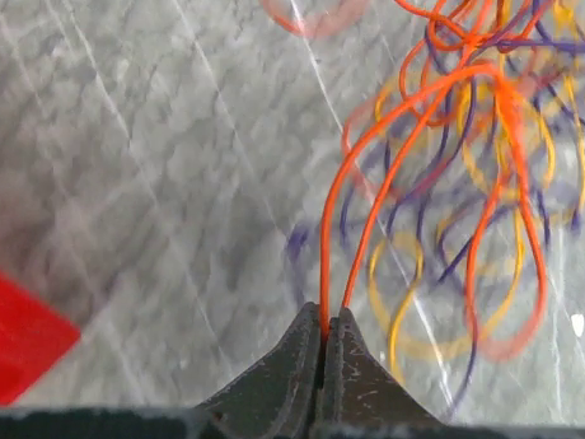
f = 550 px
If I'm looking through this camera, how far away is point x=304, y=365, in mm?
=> approximately 99 mm
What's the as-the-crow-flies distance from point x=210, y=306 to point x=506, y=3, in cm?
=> approximately 18.9 cm
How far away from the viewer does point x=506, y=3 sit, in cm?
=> approximately 24.8 cm
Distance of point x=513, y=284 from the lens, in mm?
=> approximately 236 mm
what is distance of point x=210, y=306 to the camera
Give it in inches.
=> approximately 7.4 in
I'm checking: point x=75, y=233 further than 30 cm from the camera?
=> no
